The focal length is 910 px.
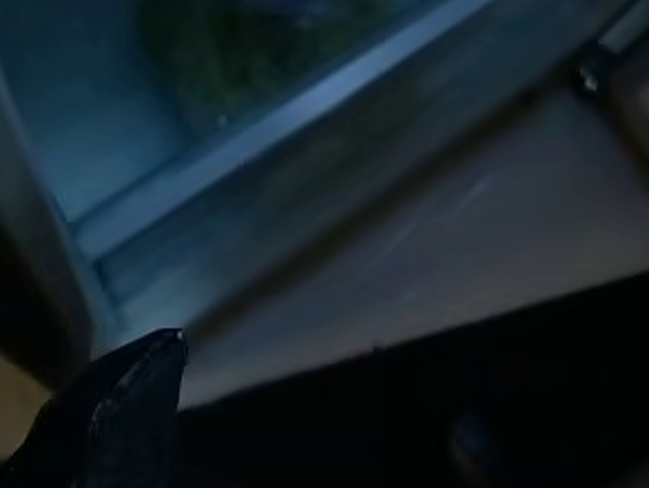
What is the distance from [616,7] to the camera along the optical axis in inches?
29.72

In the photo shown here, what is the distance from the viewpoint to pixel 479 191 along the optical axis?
815 mm

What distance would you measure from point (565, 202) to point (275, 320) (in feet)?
0.976

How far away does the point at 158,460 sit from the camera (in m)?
0.103

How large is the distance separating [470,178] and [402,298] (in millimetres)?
132

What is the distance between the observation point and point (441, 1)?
0.455 metres

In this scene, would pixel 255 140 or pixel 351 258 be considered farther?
pixel 351 258

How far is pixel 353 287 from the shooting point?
76.5cm

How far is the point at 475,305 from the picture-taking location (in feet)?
2.591

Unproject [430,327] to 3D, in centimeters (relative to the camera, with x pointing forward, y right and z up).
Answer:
(77.5, 9.2, -7.2)

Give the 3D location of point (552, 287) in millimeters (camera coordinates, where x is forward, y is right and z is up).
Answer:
(807, 207, -40)

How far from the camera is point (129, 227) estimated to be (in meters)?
0.381

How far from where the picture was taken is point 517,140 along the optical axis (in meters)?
0.836

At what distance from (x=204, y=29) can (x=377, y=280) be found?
306 mm

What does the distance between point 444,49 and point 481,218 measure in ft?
1.139

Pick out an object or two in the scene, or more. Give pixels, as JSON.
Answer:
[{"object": "green vegetable", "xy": [255, 25]}]
